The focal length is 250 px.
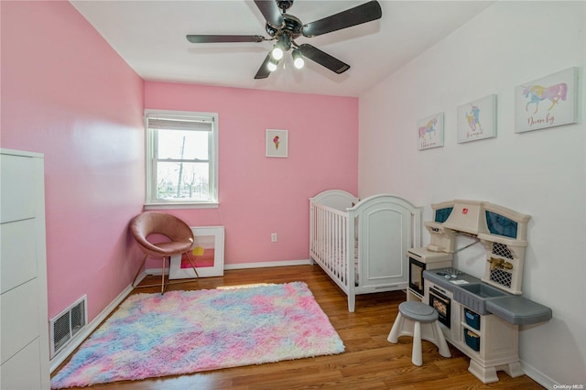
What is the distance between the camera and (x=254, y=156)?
11.3ft

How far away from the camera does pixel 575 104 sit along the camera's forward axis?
4.32 ft

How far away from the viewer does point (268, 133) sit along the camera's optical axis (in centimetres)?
347

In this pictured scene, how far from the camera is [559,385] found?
4.62 feet

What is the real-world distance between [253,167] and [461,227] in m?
2.48

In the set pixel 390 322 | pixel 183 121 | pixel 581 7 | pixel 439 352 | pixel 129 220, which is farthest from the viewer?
pixel 183 121

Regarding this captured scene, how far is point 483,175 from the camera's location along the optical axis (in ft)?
6.02

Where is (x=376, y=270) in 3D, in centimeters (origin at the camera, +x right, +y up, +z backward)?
(79, -71, -237)

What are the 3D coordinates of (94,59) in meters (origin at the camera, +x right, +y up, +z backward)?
(-1.62, 1.11, -2.05)

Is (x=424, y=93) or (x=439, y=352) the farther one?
(x=424, y=93)

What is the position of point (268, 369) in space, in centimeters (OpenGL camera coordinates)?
(-16, -112, -161)

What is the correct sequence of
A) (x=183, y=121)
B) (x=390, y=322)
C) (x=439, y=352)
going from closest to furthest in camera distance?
(x=439, y=352) < (x=390, y=322) < (x=183, y=121)

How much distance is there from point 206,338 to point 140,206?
1902 millimetres

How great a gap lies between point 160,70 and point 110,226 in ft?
5.84

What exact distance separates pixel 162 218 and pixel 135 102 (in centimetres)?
138

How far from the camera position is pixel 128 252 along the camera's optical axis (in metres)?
2.75

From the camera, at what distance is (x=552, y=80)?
1404 millimetres

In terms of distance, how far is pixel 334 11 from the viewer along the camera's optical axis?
1.86 metres

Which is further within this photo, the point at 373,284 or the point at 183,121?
the point at 183,121

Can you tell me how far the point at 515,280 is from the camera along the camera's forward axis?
157 centimetres

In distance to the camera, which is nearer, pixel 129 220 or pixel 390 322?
pixel 390 322

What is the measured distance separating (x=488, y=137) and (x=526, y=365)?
149 centimetres

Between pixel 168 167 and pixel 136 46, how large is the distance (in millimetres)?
1421
